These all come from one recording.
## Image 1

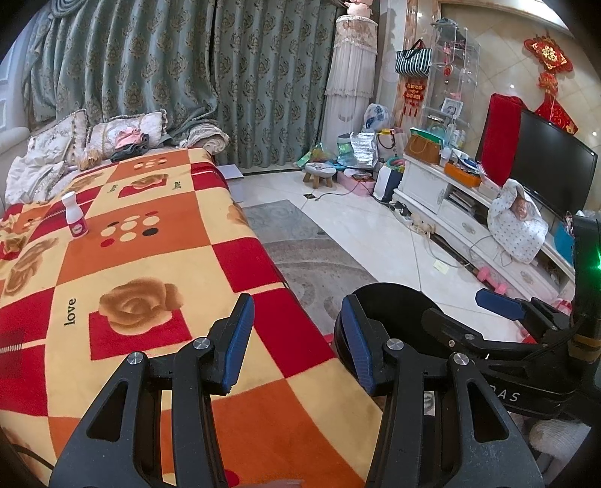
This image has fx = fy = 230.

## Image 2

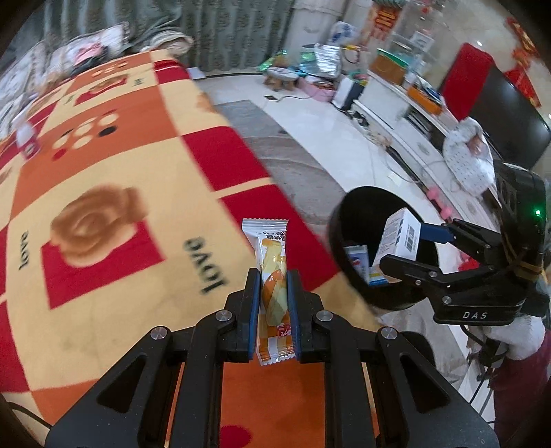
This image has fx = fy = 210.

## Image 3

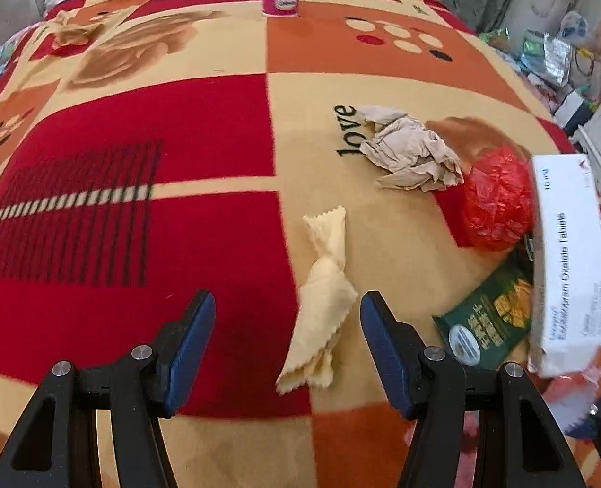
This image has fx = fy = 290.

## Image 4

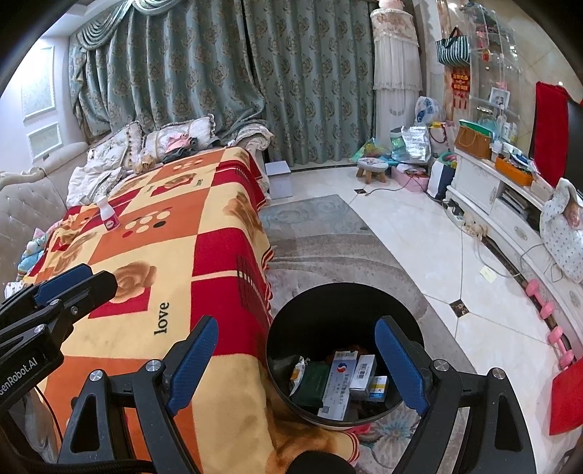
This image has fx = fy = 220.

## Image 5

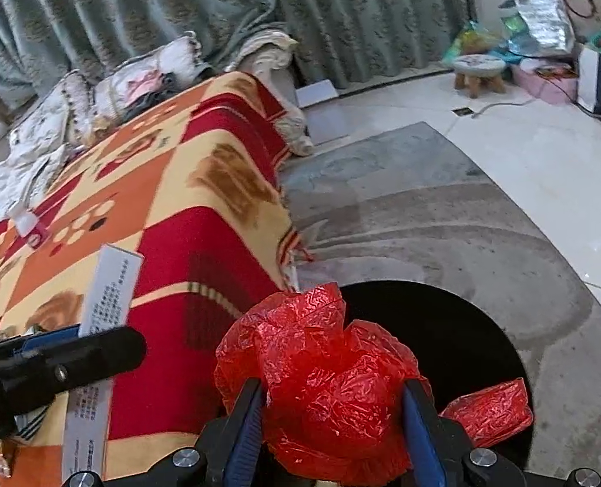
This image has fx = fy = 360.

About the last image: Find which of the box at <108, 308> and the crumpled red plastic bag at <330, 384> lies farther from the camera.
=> I think the box.
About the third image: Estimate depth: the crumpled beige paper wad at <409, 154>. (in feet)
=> The crumpled beige paper wad at <409, 154> sits about 0.5 feet away.
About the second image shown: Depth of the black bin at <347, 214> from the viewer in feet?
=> 1.1 feet, roughly.
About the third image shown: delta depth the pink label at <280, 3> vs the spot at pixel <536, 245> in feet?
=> About 0.5 feet.
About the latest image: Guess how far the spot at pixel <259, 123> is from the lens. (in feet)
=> Around 2.6 feet.
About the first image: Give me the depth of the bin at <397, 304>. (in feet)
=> 1.3 feet.
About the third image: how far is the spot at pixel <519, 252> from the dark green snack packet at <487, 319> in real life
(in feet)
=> They're about 0.2 feet apart.
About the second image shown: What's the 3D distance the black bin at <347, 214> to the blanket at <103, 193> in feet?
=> Roughly 1.2 feet.
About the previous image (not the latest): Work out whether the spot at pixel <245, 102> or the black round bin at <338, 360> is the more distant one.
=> The spot at pixel <245, 102> is deeper.
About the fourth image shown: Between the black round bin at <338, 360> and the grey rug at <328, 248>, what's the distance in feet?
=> Just about 2.6 feet.
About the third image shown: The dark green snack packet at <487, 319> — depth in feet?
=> Around 0.4 feet.
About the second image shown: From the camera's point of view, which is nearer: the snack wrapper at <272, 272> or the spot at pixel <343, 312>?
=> Closer: the snack wrapper at <272, 272>
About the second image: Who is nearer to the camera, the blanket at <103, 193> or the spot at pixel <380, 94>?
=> It looks like the blanket at <103, 193> is nearer.
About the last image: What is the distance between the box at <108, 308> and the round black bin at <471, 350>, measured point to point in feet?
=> approx 0.7 feet
